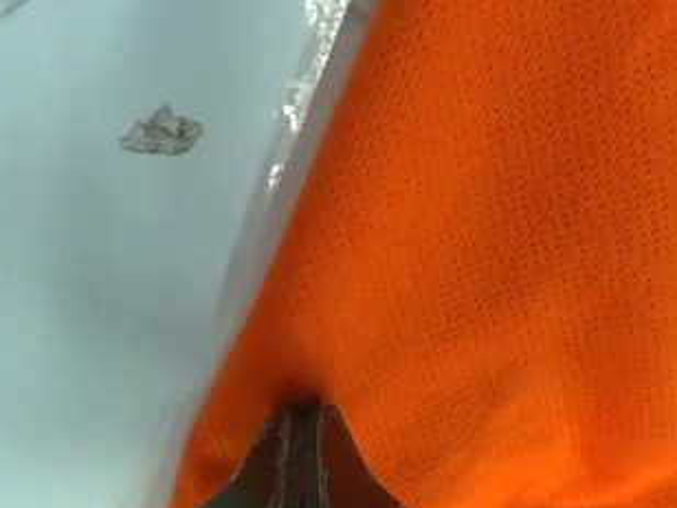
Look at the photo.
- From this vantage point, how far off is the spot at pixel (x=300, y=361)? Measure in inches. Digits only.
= 6
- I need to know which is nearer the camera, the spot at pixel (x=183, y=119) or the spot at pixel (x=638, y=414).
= spot at pixel (x=183, y=119)
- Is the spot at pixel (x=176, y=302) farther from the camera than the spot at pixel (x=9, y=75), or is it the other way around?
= spot at pixel (x=176, y=302)
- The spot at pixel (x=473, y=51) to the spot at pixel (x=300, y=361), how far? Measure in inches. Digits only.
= 2
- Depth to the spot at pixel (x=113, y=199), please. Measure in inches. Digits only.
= 5
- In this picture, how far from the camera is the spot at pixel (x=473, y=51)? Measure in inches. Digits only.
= 5
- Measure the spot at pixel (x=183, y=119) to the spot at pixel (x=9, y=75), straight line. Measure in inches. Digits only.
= 1
